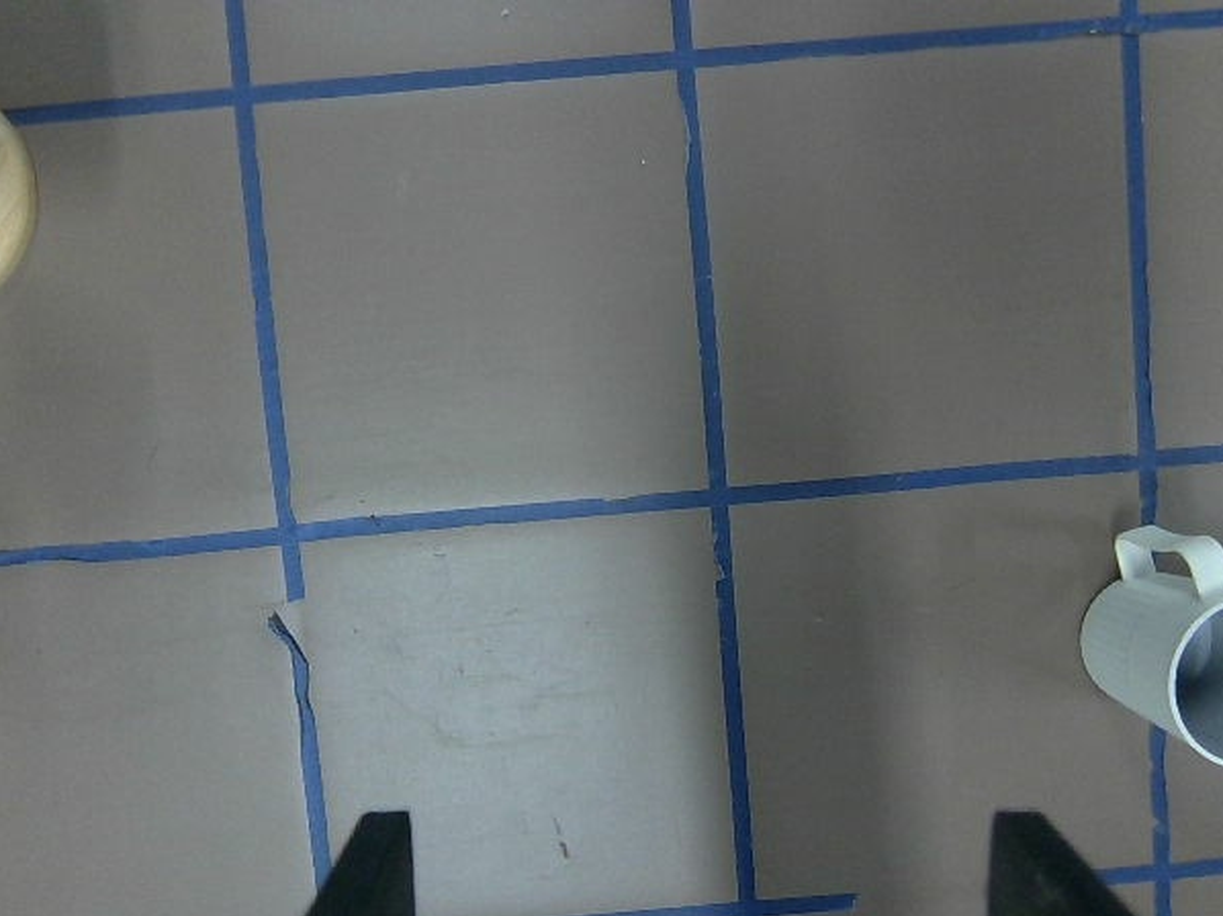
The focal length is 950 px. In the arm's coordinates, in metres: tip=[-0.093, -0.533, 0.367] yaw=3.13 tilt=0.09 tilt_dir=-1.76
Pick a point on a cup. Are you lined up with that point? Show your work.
Cup: at (1176, 645)
Spot straight below the gripper: (638, 582)
Gap right in the image ≈ 0.251 m
Gap up in the image ≈ -0.025 m
Image right, in the arm's axes = (cos(yaw), sin(yaw)) = (cos(3.13), sin(3.13)) = (-1.000, 0.012)
Image up, in the arm's axes = (-sin(yaw), cos(yaw)) = (-0.012, -1.000)
Move = gap right * image right + gap up * image up = 0.251 * (-1.000, 0.012) + (-0.025) * (-0.012, -1.000) = (-0.251, 0.028) m
Target = tip + move = (-0.093, -0.533) + (-0.251, 0.028) = (-0.344, -0.505) m
Distance to move = sqrt((-0.251)^2 + 0.028^2) = 0.253 m
Lined up (within 0.02 m)? 0.253 >= 0.02, so no
